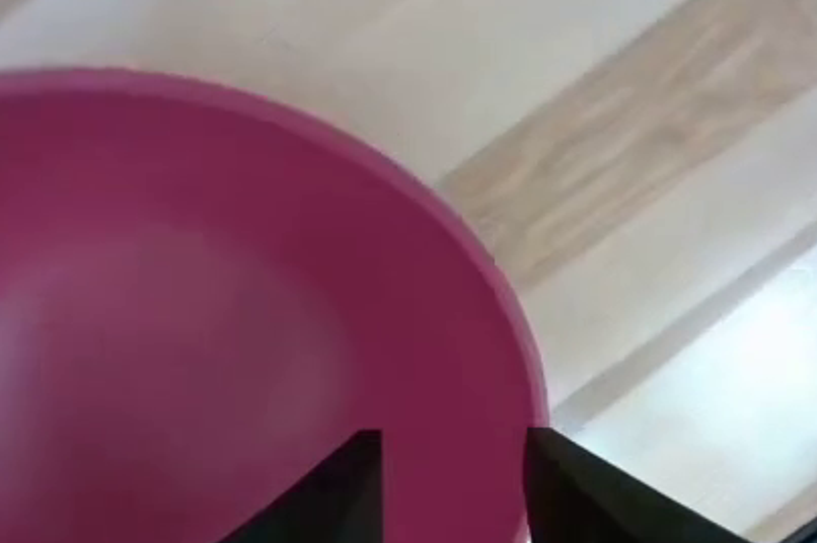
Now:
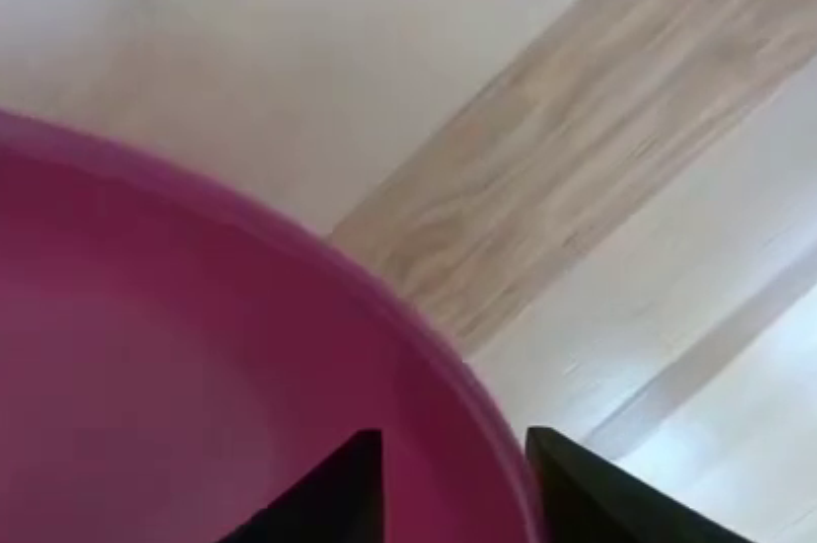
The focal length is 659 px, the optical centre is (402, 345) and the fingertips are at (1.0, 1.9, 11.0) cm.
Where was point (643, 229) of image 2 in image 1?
[599, 259]
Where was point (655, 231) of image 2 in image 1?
[608, 262]
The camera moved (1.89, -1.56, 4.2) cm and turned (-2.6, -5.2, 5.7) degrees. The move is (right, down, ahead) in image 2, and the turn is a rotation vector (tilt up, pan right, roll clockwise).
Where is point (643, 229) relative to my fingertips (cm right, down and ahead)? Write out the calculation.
Match in image 1: (599, 259)
Lens distortion: small
Corrected for the turn = (599, 259) rotated by (2.6, 5.2, -5.7) degrees = (656, 202)
Disparity in y = 202 - 229 = -27 px
Pixels from centre = 202 - 345 = -143 px
Depth = (focal length * move down - pixels from centre * move ahead) / disparity = (659 * (-1.56) - (-143) * 4.2) / (-27) = (-1028.04 - (-600.6)) / (-27) = -427.44 / (-27) = 15.8 cm
Right of the camera = (x - centre x) * depth / focal length = (643 - 402) * 15.8 / 659 = 5.8 cm
Down from the camera = (y - centre y) * depth / focal length = (229 - 345) * 15.8 / 659 = -2.8 cm
Offset = (right, down, depth) - fingertips = (5.8, -2.8, 15.8) - (1.0, 1.9, 11.0) = (4.8, -4.7, 4.8) cm
Between the fingers? no
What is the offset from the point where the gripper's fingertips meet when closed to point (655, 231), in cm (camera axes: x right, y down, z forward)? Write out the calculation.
Match in image 1: (608, 262)
Lens distortion: small
Corrected for the turn = (608, 262) rotated by (2.6, 5.2, -5.7) degrees = (666, 204)
Disparity in y = 204 - 231 = -27 px
Pixels from centre = 204 - 345 = -141 px
Depth = (focal length * move down - pixels from centre * move ahead) / disparity = (659 * (-1.56) - (-141) * 4.2) / (-27) = (-1028.04 - (-592.2)) / (-27) = -435.84 / (-27) = 16.1 cm
Right of the camera = (x - centre x) * depth / focal length = (655 - 402) * 16.1 / 659 = 6.2 cm
Down from the camera = (y - centre y) * depth / focal length = (231 - 345) * 16.1 / 659 = -2.8 cm
Offset = (right, down, depth) - fingertips = (6.2, -2.8, 16.1) - (1.0, 1.9, 11.0) = (5.2, -4.7, 5.1) cm
Between the fingers? no
